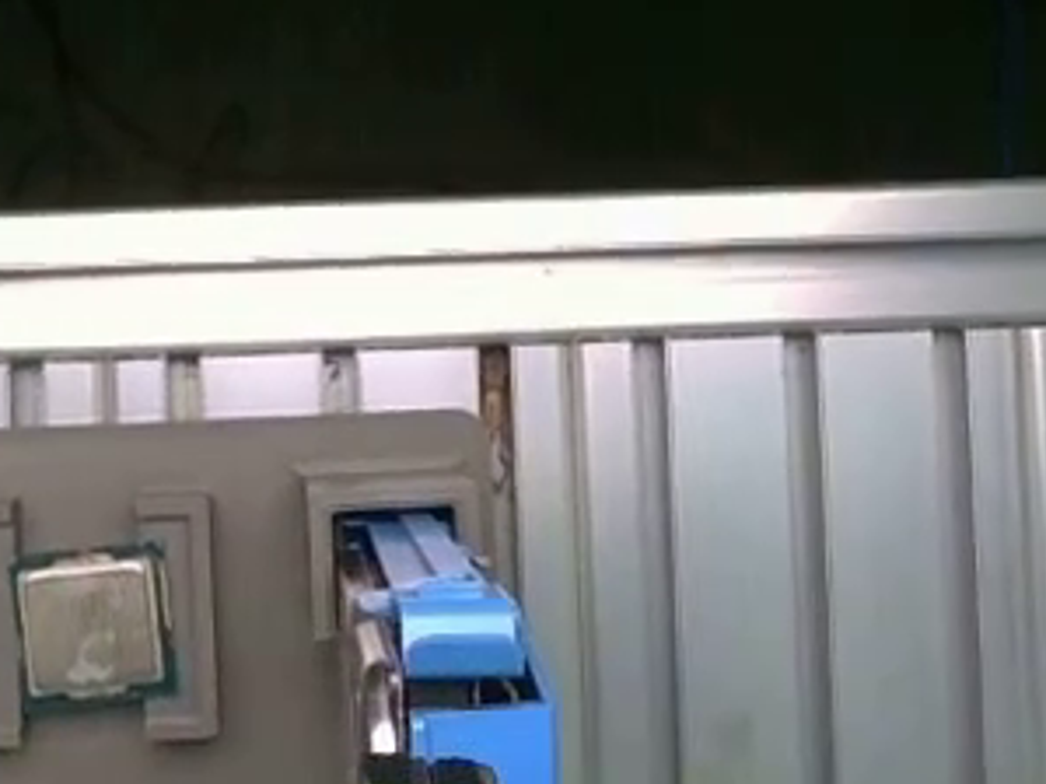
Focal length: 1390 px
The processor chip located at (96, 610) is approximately 0.034 meters in width.
